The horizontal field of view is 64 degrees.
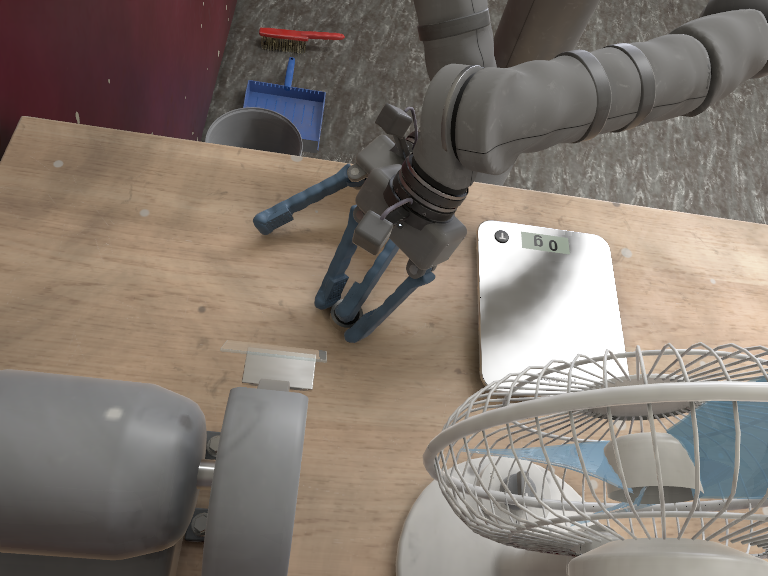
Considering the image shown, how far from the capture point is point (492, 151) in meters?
0.49

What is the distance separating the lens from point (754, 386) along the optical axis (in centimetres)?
25.0

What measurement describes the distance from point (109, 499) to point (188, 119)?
1457 mm

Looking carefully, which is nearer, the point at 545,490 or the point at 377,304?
the point at 545,490

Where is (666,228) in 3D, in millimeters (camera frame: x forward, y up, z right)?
(813, 78, 372)

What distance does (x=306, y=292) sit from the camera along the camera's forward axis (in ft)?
2.24

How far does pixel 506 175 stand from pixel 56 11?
3.169 ft

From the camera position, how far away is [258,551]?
369mm

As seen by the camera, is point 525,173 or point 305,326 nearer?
point 305,326

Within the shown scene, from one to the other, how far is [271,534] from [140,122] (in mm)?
1104

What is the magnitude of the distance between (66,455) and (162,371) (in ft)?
0.74

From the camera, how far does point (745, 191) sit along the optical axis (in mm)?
2130

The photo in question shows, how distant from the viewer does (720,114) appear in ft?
7.56

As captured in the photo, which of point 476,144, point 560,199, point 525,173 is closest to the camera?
point 476,144

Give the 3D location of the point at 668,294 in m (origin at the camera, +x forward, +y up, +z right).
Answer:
(0.762, -0.008, 0.351)

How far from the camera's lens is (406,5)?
7.605 ft

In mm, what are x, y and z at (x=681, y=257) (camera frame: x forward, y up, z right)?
(793, 39, 383)

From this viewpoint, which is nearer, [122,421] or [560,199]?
[122,421]

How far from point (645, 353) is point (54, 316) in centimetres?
56.1

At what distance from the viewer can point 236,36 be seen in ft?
6.88

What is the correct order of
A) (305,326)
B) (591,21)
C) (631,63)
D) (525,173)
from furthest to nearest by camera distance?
(591,21)
(525,173)
(305,326)
(631,63)

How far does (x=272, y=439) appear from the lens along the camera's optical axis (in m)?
0.38

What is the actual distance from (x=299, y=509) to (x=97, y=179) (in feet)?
1.43
